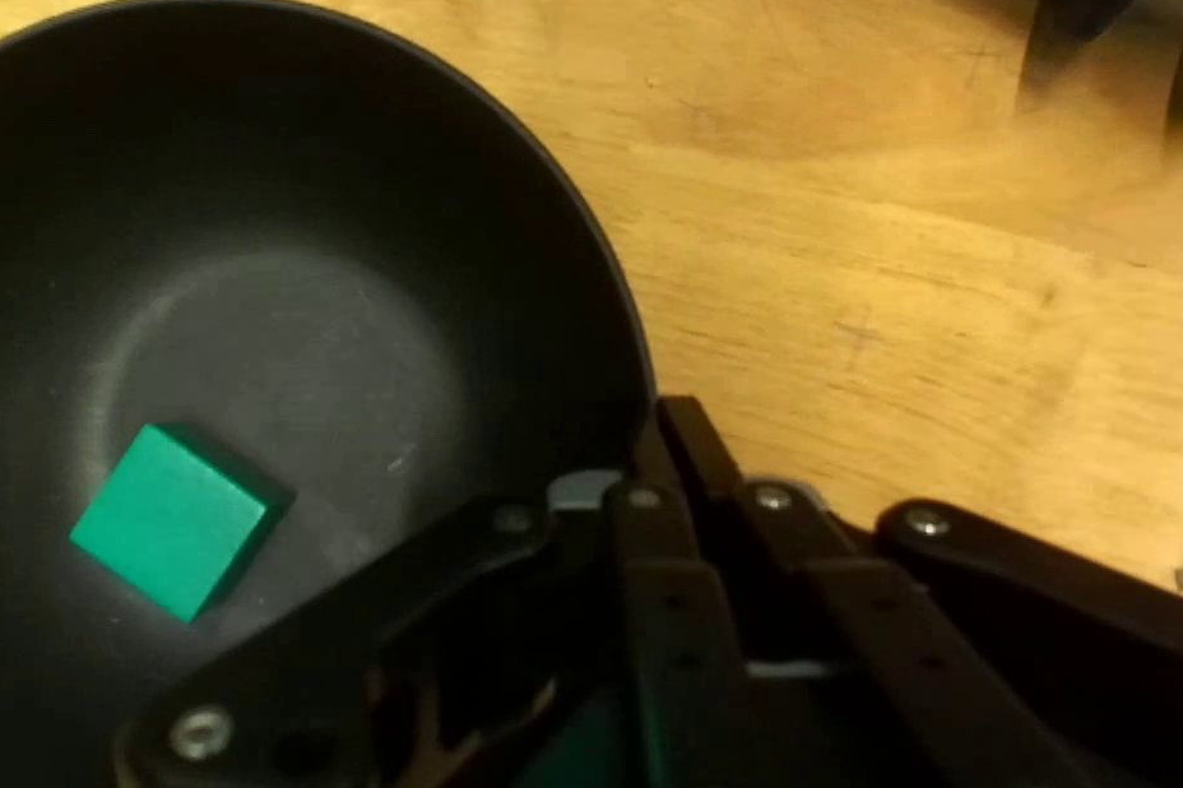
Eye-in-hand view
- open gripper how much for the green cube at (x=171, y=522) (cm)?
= 3.6
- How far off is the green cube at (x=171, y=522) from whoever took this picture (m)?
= 0.206
